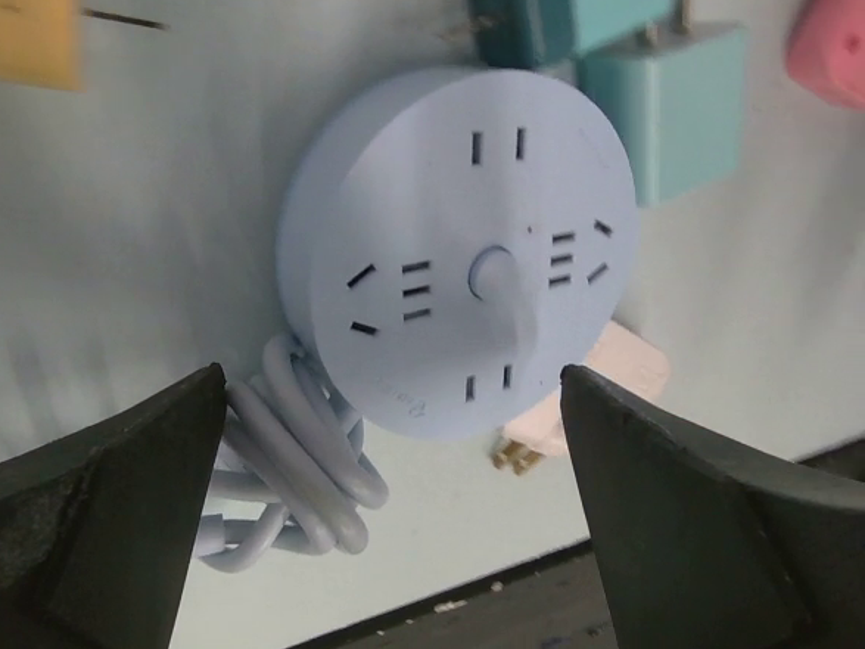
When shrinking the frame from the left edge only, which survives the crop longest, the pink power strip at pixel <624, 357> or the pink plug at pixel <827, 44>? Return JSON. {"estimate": "the pink plug"}
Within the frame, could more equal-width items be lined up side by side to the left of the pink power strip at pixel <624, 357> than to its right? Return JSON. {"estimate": "yes"}
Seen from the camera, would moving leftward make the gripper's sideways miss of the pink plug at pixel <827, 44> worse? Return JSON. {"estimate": "yes"}
